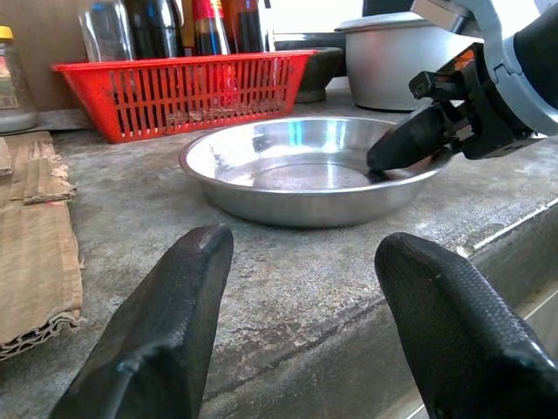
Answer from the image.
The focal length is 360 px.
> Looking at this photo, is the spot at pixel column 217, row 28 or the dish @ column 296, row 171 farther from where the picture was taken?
the spot at pixel column 217, row 28
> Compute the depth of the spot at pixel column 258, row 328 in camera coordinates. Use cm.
12.5cm
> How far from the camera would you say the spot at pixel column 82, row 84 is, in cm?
34.0cm
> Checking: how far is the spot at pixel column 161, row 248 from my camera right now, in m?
0.179m
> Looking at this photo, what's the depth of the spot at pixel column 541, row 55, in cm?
15.9cm
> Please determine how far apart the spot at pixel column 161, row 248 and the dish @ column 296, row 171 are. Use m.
0.127m
